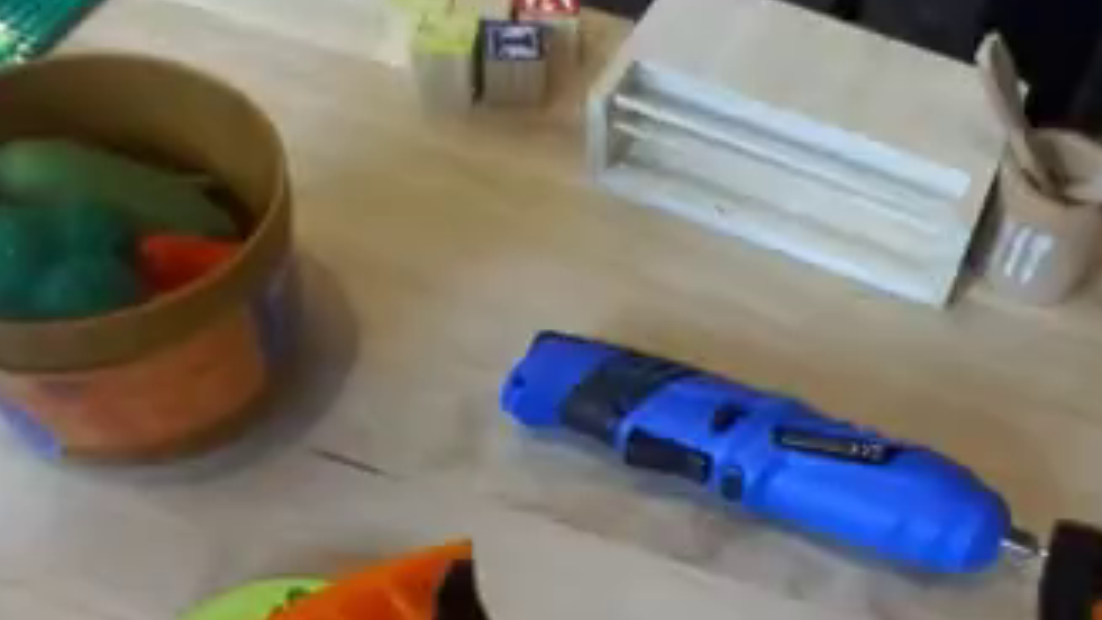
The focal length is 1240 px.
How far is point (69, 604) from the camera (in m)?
0.46
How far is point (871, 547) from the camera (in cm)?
50.1
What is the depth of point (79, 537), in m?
0.47
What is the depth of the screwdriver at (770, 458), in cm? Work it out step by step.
Real size ≈ 4.8 cm
Endpoints: (751, 514), (792, 400)
Size in pixels = √((792 − 751)² + (514 − 400)²) = 121 px
Depth = focal length × real size / size in pixels = 1240 × 4.8 / 121 = 49.2 cm
